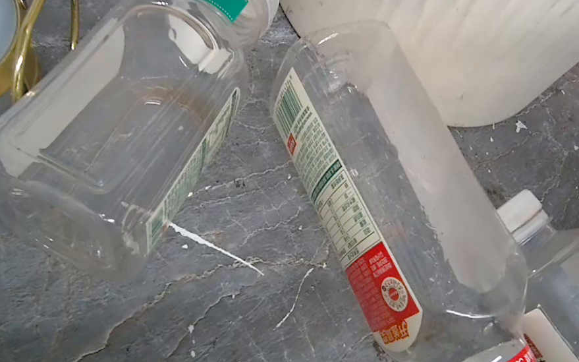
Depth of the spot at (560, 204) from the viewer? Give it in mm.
Roughly 275 mm
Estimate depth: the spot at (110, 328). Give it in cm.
Roughly 18.0 cm
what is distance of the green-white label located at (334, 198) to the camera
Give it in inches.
Roughly 7.3 in
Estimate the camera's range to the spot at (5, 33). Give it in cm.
Roughly 18.4 cm
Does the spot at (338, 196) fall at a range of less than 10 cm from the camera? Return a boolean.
False
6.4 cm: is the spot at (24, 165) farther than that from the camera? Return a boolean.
True
